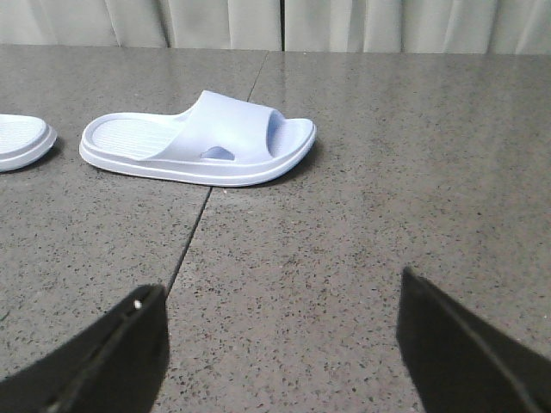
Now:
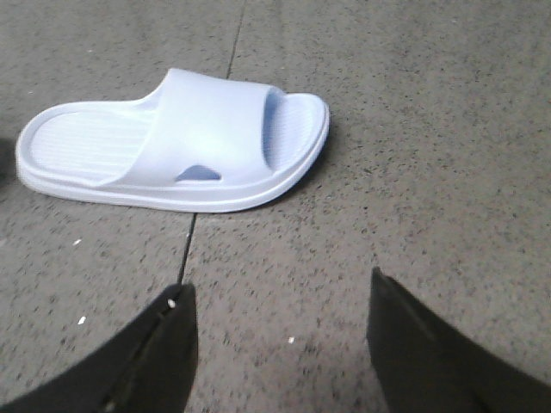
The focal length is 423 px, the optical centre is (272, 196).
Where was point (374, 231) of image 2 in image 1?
[344, 203]
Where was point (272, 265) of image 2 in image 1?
[267, 218]
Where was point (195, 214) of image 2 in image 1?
[211, 187]
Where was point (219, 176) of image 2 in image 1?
[233, 157]
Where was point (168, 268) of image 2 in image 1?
[187, 216]
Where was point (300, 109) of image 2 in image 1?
[295, 126]
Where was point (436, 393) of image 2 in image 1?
on the gripper
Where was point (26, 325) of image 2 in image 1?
[74, 243]
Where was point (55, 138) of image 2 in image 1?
[111, 132]
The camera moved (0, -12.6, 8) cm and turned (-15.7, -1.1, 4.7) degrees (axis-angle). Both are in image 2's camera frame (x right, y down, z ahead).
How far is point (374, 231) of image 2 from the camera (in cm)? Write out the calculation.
Match in image 1: (344, 203)
Lens distortion: small
With the camera's turn undone = (344, 203) rotated by (15.7, 1.1, -4.7) degrees = (351, 78)
Parallax in y = 78 - 231 = -153 px
Pixels from centre = 78 - 196 = -118 px
Depth = (focal length * move down - pixels from centre * move ahead) / parallax = (423 * (-12.6) - (-118) * 8) / (-153) = (-5329.8 - (-944)) / (-153) = -4385.8 / (-153) = 28.7 cm
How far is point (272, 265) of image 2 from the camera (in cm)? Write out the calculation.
Match in image 1: (267, 218)
Lens distortion: small
With the camera's turn undone = (267, 218) rotated by (15.7, 1.1, -4.7) degrees = (272, 101)
Parallax in y = 101 - 265 = -164 px
Pixels from centre = 101 - 196 = -95 px
Depth = (focal length * move down - pixels from centre * move ahead) / parallax = (423 * (-12.6) - (-95) * 8) / (-164) = (-5329.8 - (-760)) / (-164) = -4569.8 / (-164) = 27.9 cm
